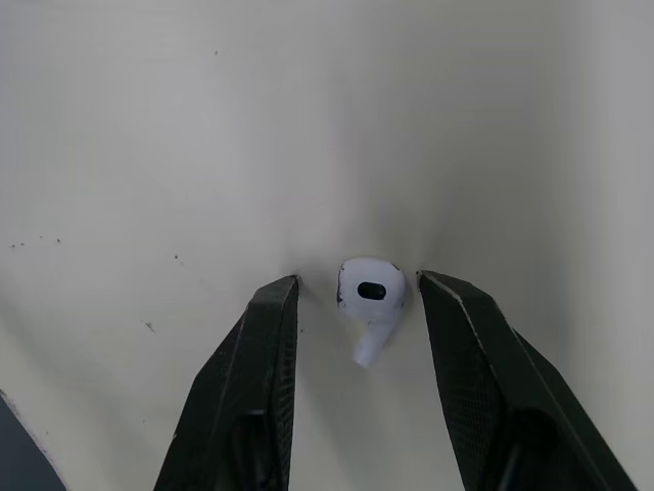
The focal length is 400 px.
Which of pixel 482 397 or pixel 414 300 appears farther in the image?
pixel 414 300

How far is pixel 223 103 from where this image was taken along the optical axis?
0.289ft

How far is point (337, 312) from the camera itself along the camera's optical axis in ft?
0.34

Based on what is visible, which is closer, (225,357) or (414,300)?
(225,357)

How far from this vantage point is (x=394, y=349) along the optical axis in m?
0.10

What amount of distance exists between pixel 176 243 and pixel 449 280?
0.221 ft

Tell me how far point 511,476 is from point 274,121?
0.265ft

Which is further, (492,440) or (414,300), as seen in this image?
(414,300)

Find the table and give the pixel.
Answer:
(154,124)

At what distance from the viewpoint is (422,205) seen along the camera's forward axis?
0.09 metres

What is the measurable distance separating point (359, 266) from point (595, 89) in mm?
63

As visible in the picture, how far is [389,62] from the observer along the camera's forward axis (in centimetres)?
8.3

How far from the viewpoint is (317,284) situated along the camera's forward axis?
10.2cm

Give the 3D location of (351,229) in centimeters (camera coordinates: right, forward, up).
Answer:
(0.5, 9.7, 0.4)

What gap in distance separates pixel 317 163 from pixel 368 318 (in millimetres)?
40

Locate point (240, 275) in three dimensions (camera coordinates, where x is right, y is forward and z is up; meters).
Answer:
(-0.023, 0.103, -0.008)

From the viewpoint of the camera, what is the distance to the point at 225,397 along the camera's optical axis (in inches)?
2.45

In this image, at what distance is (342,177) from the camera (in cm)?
9.2
